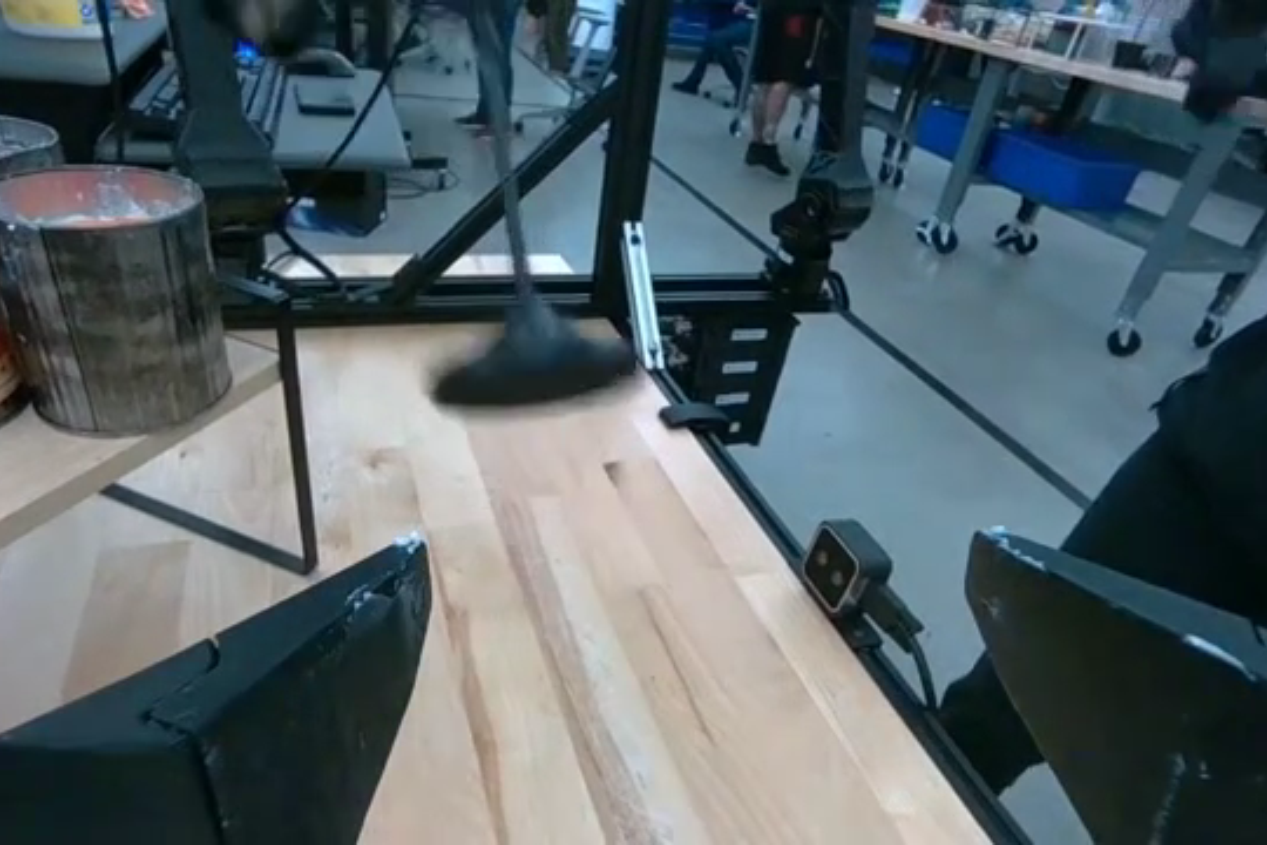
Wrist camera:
> Next: overall length of the dark ribbed tin located at 92,231.
112 millimeters.
> What's the range from the camera to the dark ribbed tin located at 92,231?
267 millimeters.
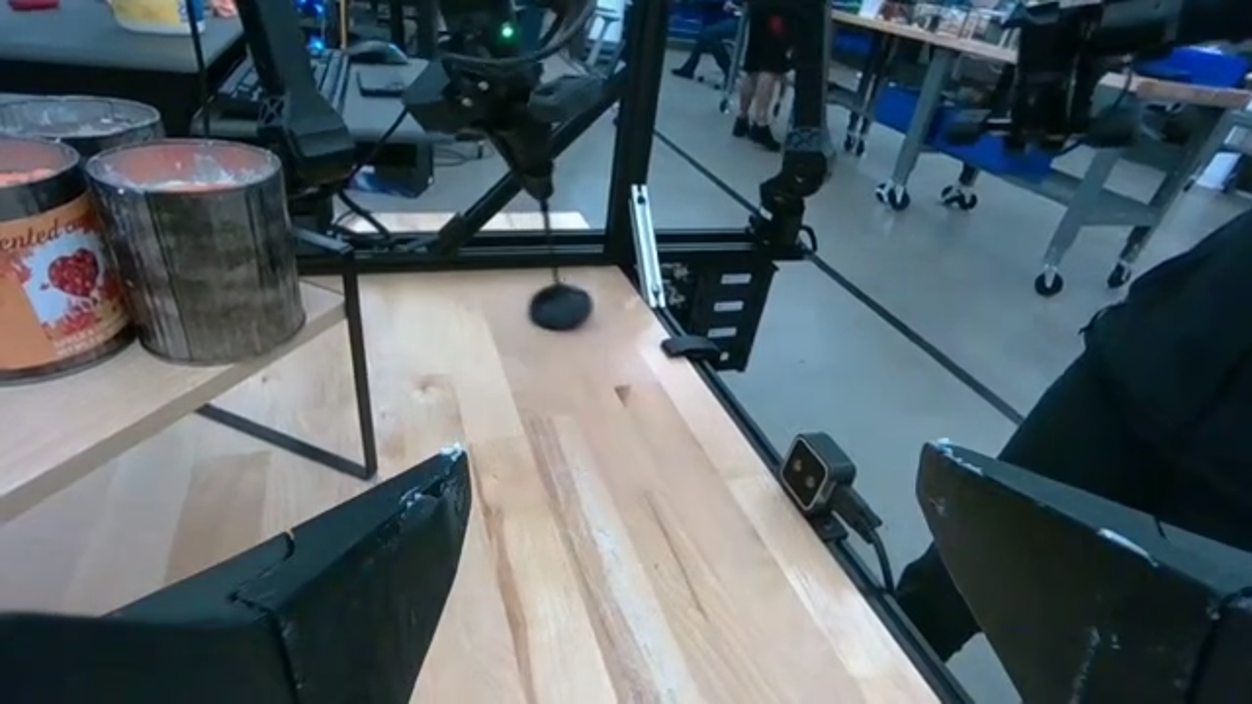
> What's the range from the camera to the dark ribbed tin located at 188,192?
267 millimeters.
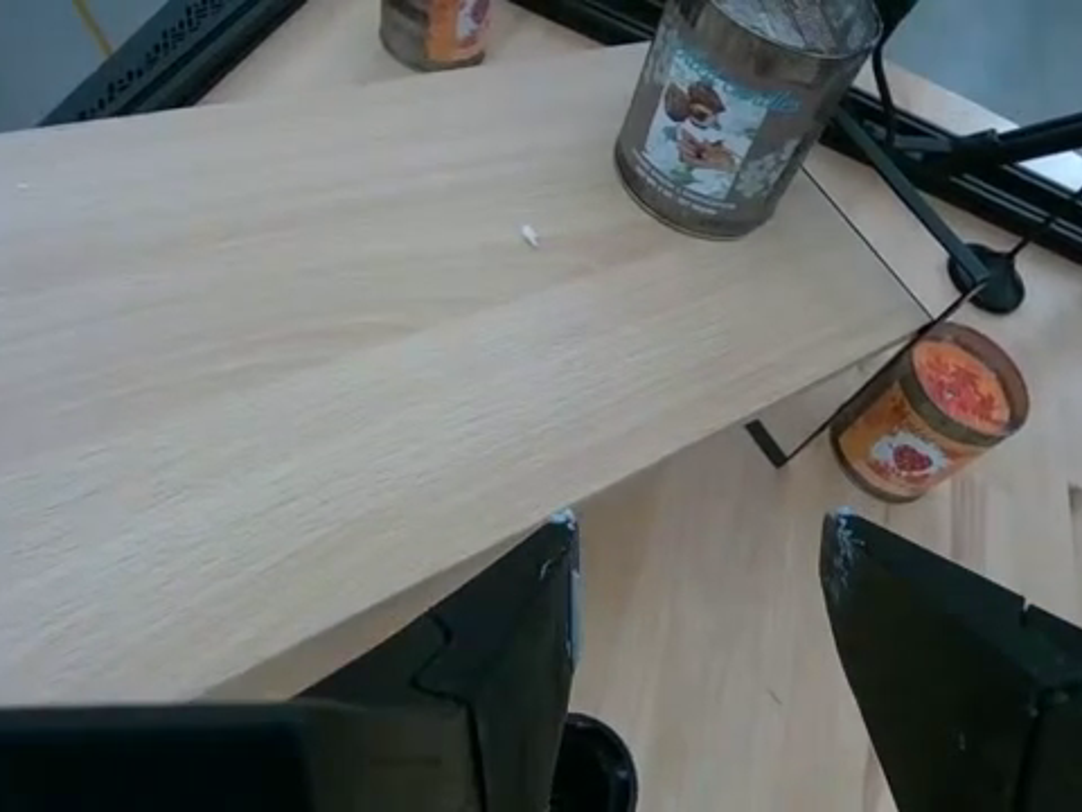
> What's the range from the camera to the small tin located at 941,407?
391 millimeters.
